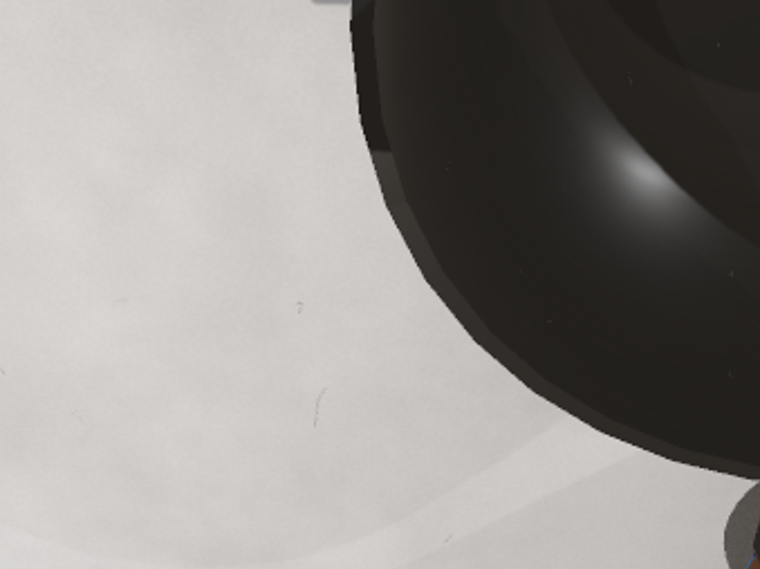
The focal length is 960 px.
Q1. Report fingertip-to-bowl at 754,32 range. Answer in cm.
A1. 12.1 centimetres

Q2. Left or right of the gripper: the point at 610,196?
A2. right

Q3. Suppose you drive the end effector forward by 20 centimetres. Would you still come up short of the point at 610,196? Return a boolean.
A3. false

